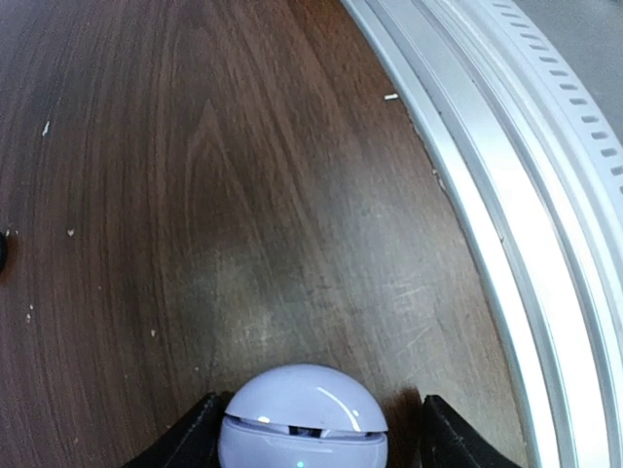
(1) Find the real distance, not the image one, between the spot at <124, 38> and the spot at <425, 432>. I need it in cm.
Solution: 24.8 cm.
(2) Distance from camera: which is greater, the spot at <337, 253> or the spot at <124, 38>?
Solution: The spot at <124, 38>.
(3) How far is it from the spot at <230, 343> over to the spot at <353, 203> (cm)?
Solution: 6.5 cm.
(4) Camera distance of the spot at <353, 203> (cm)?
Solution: 11.7 cm.
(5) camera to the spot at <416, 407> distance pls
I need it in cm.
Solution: 9.6 cm.
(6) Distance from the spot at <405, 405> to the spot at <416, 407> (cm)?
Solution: 0.4 cm.
